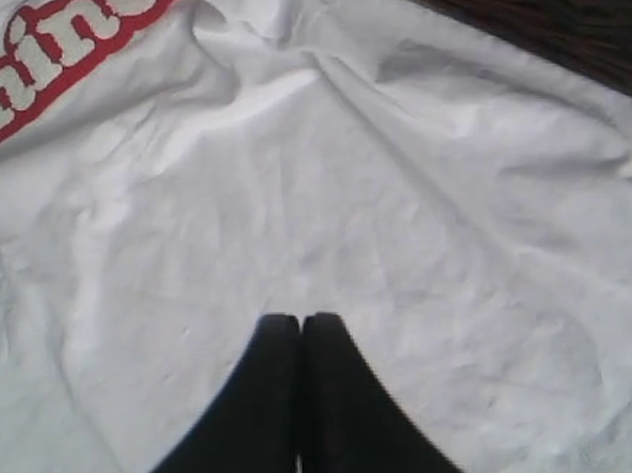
Question: Say which is more distant from the camera: pixel [626, 274] or the T-shirt seen at [272, 212].
Answer: Of pixel [626, 274] and the T-shirt seen at [272, 212], the camera is farther from the T-shirt seen at [272, 212].

Question: Checking: how far is pixel [531, 229] from my camera right now?
Answer: Pixel [531, 229] has a depth from the camera of 368 mm.

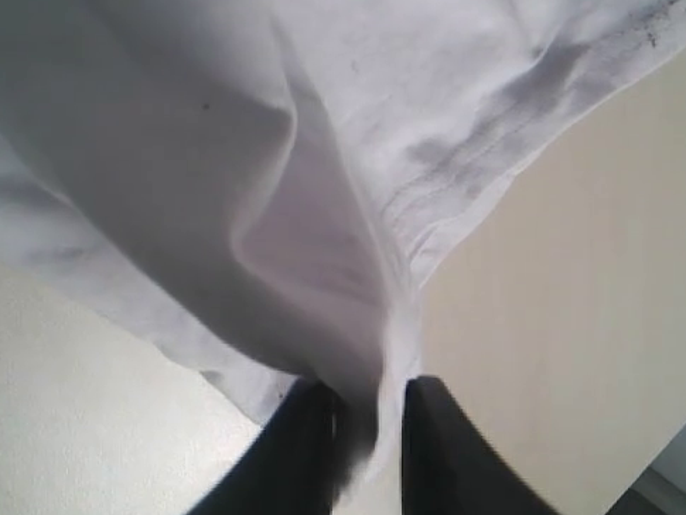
Question: Say which is more distant from the camera: the T-shirt seen at [341, 135] or the table seen at [623, 278].
Answer: Of the T-shirt seen at [341, 135] and the table seen at [623, 278], the camera is farther from the table.

Question: Checking: how far is pixel [106, 207] from my camera right now?
Answer: Pixel [106, 207] has a depth from the camera of 158 mm.

